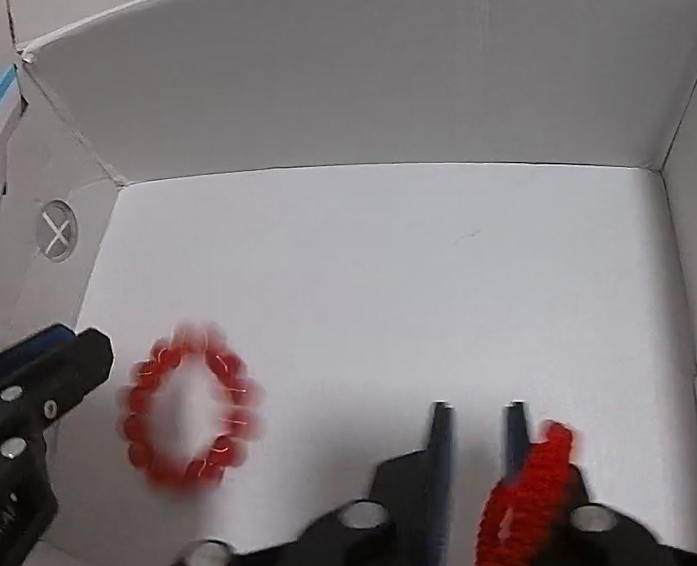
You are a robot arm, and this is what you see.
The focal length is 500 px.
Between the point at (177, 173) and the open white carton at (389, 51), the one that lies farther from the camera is the point at (177, 173).
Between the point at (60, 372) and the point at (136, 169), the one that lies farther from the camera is the point at (136, 169).
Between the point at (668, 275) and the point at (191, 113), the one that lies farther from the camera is the point at (191, 113).
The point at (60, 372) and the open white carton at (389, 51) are 0.17m apart.
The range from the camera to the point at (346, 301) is 0.23m.
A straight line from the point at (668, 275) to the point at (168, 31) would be 0.25m long.
